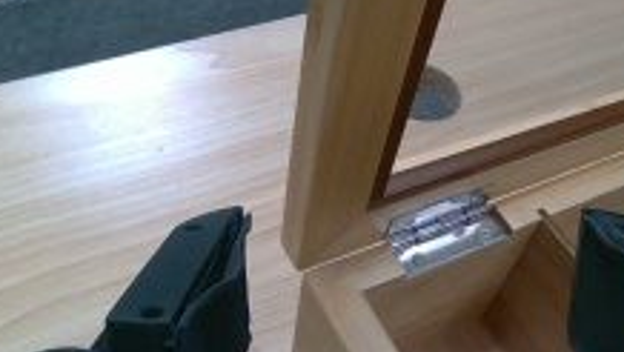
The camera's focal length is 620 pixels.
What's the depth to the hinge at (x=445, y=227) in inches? 7
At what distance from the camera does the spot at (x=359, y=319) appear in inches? 6
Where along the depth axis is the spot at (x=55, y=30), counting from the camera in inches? 56
